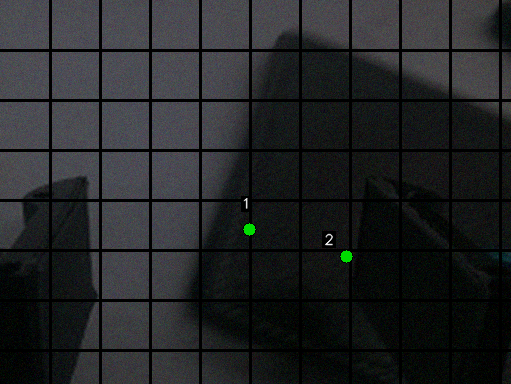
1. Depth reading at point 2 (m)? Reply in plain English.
Looking through the camera, point 2 is about 0.140 metres away.
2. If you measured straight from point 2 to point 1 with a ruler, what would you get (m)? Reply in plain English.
The segment joining point 2 and point 1 has a length of 0.026 metres.
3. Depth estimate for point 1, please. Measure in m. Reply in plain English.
Point 1 has a depth from the camera of 0.132 metres.
